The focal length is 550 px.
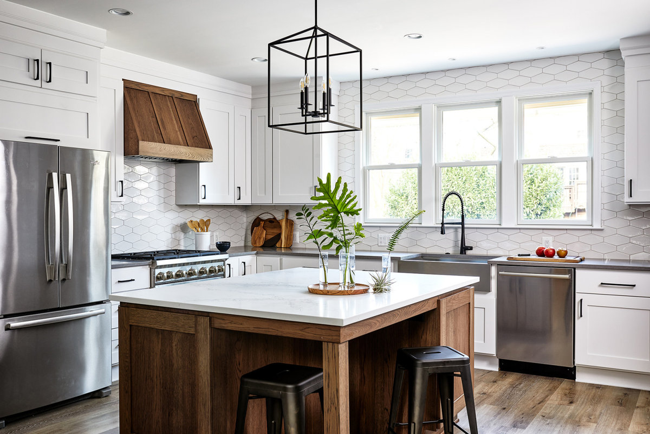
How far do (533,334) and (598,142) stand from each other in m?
1.71

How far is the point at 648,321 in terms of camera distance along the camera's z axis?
12.9 feet

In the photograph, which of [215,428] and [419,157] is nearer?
[215,428]

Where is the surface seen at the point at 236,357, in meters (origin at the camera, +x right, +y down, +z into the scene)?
(-0.41, 0.66, 2.59)

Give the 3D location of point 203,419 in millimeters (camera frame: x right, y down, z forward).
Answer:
(-532, 883, 2414)

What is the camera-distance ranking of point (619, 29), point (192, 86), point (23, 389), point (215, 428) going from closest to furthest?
point (215, 428)
point (23, 389)
point (619, 29)
point (192, 86)

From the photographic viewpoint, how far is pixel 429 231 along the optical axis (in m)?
5.30

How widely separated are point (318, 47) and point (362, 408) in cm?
274

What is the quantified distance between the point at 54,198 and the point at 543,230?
387cm

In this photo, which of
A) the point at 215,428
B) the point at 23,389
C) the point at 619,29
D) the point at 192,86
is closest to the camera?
the point at 215,428

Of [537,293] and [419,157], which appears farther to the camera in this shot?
[419,157]

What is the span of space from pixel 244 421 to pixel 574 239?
3.56 meters

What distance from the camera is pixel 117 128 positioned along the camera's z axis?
4.47m

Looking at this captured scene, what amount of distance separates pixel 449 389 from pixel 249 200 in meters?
3.58

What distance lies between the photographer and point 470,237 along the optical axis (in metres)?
5.13

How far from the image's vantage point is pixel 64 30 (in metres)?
3.77

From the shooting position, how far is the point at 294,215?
598 centimetres

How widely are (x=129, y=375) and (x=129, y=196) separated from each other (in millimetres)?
2533

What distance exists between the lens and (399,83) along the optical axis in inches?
216

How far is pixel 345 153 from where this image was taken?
575 cm

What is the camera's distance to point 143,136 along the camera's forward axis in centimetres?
457

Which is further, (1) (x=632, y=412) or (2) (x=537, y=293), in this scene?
(2) (x=537, y=293)

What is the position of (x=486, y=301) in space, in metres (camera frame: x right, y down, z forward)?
(1.31, 0.69, 4.48)
